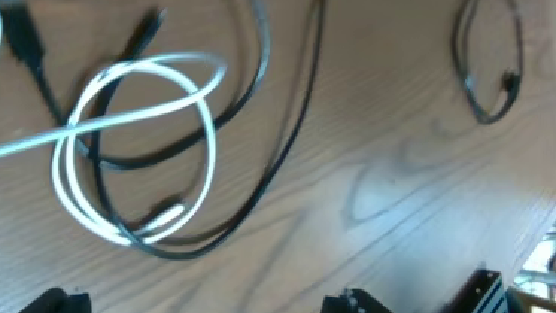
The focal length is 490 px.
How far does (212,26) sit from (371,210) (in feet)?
0.74

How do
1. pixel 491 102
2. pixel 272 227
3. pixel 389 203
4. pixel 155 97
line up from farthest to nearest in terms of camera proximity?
pixel 491 102 → pixel 389 203 → pixel 272 227 → pixel 155 97

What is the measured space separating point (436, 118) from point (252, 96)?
26.5cm

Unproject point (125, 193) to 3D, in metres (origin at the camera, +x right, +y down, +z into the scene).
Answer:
(-0.087, 0.021, 0.268)

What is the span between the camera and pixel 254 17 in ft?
1.11

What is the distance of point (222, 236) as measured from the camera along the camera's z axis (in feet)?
1.05

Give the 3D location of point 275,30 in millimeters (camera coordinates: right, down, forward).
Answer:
(-3, -92, 355)

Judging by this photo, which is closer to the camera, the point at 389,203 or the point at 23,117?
the point at 23,117

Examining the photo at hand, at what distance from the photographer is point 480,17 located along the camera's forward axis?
612 millimetres

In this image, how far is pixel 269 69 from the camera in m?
0.35

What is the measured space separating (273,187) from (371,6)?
0.653 ft

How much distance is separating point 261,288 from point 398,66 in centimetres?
25.5

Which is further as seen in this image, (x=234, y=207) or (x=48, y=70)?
(x=234, y=207)

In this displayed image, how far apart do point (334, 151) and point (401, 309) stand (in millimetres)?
184

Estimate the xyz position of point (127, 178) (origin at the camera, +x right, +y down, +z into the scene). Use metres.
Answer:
(-0.086, 0.012, 0.268)

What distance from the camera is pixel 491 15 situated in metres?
0.63

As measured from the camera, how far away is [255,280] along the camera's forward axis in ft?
1.13

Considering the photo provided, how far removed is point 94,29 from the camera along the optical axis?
0.25 m

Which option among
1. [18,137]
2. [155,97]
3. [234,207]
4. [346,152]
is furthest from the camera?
[346,152]

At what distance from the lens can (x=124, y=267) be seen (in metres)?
0.27

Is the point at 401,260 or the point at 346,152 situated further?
the point at 401,260

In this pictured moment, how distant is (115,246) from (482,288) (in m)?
0.47

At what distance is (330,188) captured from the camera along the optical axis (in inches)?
15.91
